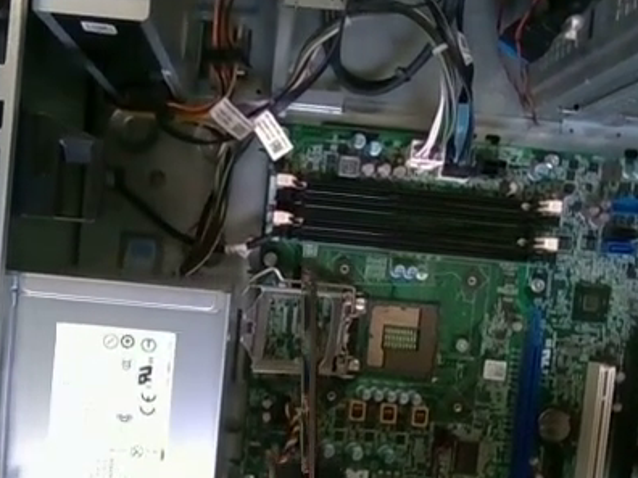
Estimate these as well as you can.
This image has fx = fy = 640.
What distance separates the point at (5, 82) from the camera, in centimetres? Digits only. 21.2
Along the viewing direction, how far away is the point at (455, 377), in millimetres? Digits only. 377
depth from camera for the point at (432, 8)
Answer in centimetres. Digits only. 32.6
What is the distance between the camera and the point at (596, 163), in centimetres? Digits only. 38.9
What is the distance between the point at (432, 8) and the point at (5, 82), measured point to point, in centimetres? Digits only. 20.6
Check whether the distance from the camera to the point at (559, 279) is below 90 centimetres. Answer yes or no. yes
